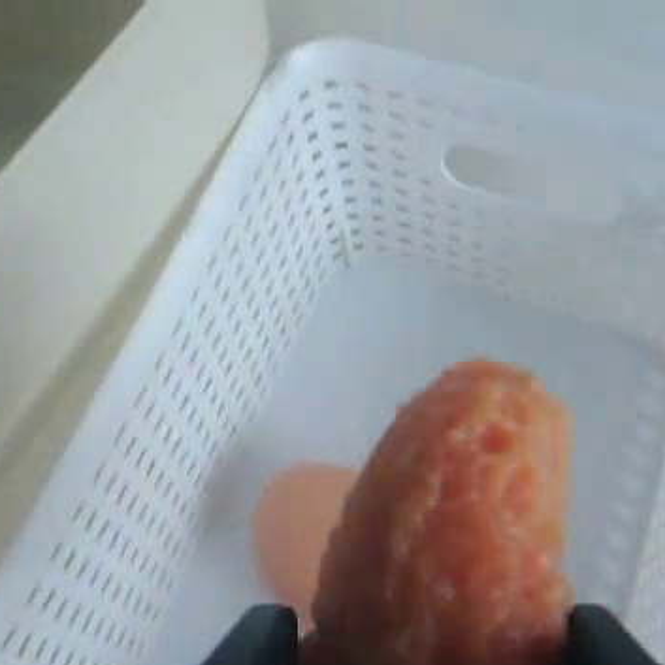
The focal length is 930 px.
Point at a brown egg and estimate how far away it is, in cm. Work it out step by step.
Location: (298, 509)
Edges: (274, 591), (314, 463)
Span in the image = √((314 - 274)² + (591 - 463)²) = 134 px
True span ≈ 4.0 cm
Depth = focal length · true span / span in the image = 930 · 4.0 / 134 = 27.8 cm
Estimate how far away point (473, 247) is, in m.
0.302
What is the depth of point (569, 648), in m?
0.107
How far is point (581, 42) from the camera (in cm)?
25.8
